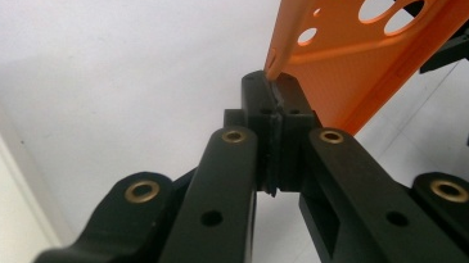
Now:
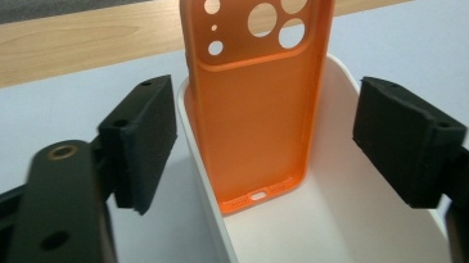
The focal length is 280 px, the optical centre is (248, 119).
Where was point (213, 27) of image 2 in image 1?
moved
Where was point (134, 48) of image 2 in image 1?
out of view
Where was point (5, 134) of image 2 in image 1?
out of view
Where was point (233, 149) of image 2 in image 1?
out of view
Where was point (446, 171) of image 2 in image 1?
on the gripper
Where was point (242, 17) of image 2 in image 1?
moved
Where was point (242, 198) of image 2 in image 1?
out of view
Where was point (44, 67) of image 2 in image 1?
out of view
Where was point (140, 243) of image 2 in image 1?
out of view
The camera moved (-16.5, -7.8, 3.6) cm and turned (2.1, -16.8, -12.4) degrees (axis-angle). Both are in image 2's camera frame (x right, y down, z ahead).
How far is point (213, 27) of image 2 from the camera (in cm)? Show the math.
Match in image 1: it moved, so can't triangulate
Depth by eye ≈ 13.1 cm
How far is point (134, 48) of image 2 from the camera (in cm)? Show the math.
Match in image 1: out of view, so can't triangulate
Depth by eye ≈ 28.7 cm
